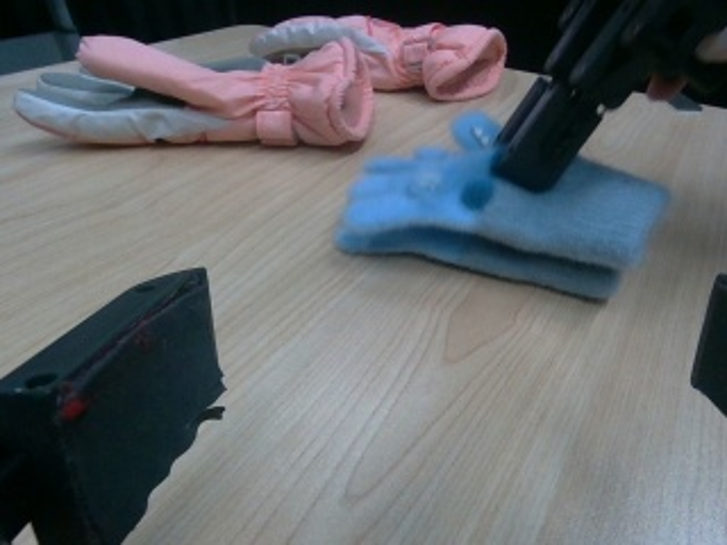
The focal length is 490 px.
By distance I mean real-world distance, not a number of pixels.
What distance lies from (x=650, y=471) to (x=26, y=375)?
0.494ft

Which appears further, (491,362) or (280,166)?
(280,166)

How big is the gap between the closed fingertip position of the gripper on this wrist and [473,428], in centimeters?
5.7

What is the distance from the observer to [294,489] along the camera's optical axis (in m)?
0.14

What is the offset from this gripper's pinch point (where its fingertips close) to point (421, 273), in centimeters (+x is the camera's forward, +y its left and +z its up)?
(10.1, -0.5, 0.7)

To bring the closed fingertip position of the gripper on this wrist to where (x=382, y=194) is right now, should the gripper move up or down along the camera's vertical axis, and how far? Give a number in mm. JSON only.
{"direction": "up", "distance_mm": 43}

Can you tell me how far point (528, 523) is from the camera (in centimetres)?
12.6

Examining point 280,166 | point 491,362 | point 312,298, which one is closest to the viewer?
point 491,362

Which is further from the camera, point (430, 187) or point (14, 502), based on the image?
point (430, 187)

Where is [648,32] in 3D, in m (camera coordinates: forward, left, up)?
(0.143, -0.087, 0.074)

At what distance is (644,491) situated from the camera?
13.1cm

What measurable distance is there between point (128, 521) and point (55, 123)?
1.003 feet

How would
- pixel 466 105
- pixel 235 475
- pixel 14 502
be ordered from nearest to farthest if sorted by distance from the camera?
pixel 14 502
pixel 235 475
pixel 466 105

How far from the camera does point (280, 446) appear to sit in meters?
0.15

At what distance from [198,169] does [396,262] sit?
0.483 ft

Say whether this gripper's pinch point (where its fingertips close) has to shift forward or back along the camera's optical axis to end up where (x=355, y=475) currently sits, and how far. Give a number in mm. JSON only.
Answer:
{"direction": "forward", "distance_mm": 27}

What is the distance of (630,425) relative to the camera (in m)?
0.15

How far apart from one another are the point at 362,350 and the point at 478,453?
5.5cm

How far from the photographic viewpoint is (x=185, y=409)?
0.08m

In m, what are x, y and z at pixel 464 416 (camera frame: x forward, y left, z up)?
(0.153, -0.032, -0.045)

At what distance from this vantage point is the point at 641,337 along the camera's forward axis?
0.18m

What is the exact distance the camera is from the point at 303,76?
12.14 inches

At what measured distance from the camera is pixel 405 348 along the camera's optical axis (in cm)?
17.8

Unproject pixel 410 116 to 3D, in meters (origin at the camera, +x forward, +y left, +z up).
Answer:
(0.366, -0.035, 0.116)

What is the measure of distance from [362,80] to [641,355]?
0.877ft

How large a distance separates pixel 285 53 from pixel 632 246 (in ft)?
1.07

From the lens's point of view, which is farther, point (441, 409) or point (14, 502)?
point (441, 409)
